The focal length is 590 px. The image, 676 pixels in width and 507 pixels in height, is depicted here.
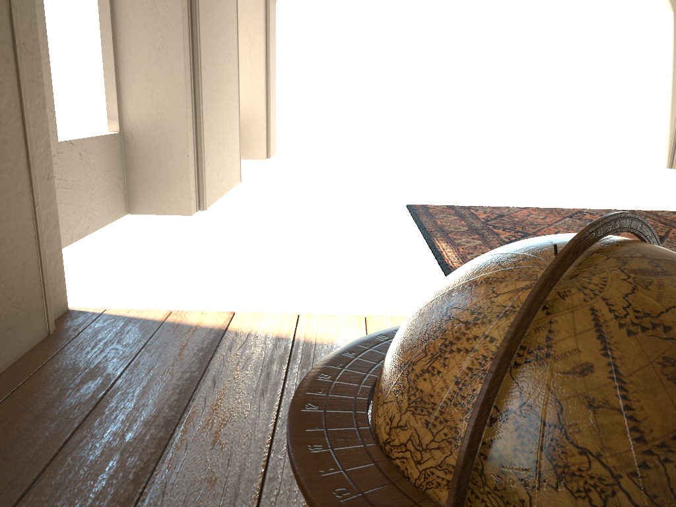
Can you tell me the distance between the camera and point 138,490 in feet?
8.29

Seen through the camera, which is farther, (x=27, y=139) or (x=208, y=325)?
(x=208, y=325)

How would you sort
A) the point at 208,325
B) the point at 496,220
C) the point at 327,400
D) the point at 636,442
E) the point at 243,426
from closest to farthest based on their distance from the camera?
the point at 636,442 < the point at 327,400 < the point at 243,426 < the point at 208,325 < the point at 496,220

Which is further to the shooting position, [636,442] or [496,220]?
[496,220]

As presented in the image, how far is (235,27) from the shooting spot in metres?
10.7

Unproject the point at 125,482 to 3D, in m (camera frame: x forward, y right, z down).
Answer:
(2.57, -0.94, 0.96)

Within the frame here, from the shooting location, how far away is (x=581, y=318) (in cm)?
98

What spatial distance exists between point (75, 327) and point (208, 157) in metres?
5.03

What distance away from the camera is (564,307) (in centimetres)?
100

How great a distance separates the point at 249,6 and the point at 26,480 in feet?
47.2

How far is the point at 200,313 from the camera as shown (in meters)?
4.59

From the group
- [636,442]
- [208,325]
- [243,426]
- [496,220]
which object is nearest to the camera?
[636,442]

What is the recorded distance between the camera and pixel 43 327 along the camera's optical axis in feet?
13.3

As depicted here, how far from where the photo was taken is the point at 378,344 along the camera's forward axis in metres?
1.65

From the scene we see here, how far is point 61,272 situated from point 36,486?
2288mm

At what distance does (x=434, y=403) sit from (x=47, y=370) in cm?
324

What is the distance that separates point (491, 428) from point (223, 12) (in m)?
10.00

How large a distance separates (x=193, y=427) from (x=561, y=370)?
8.03 feet

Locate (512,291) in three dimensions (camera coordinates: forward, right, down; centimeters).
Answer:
(108, 32, 5)

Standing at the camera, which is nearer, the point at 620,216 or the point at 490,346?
the point at 490,346

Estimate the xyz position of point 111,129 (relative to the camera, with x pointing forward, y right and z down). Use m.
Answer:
(7.91, -3.06, -1.84)

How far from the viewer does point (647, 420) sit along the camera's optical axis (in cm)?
88

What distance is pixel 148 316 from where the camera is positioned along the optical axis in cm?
451
